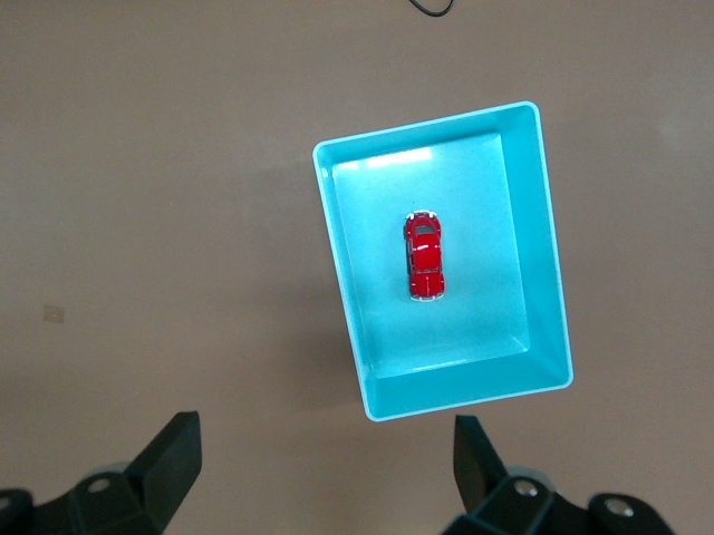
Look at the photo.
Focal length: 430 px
**Question:** What is the distance between the camera and the red beetle toy at (425, 255)? Answer in centimeters. Answer in JSON.
**Answer:** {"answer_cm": 53.0}

**Question:** What is the distance between the camera and the blue box at (543, 268)? Answer in centimeters. Answer in JSON.
**Answer:** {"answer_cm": 50.0}

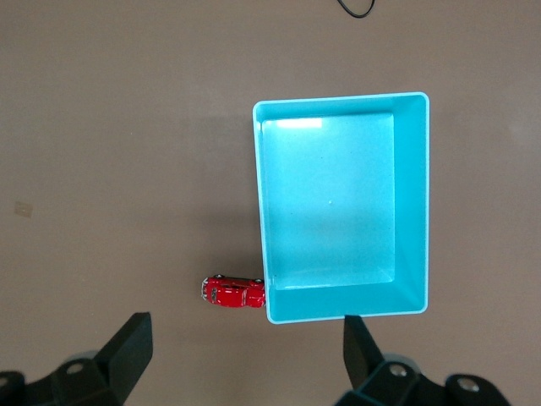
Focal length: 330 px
**Question:** What is the distance between the camera and the toy at (232, 293)? Answer in centimeters. Answer in JSON.
**Answer:** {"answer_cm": 54.2}

**Question:** What is the distance between the camera and the box at (347, 304)? Answer in centimeters. Answer in JSON.
**Answer:** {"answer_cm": 51.7}

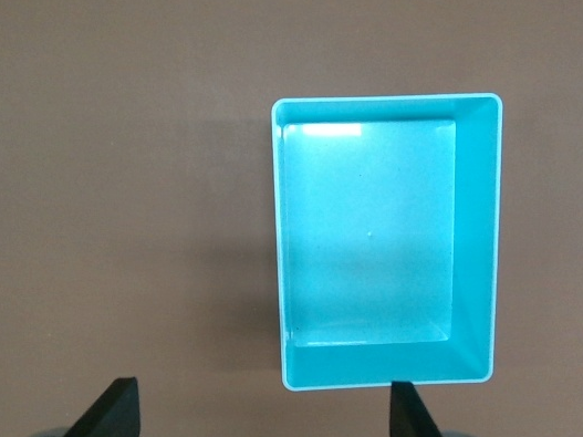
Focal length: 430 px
**Question:** What is the distance between the camera and pixel (477, 51)? Answer in centimeters. Answer in JSON.
**Answer:** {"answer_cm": 53.9}

**Question:** What is the distance between the camera and pixel (225, 97)? Answer in centimeters. Answer in JSON.
**Answer:** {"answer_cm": 54.2}

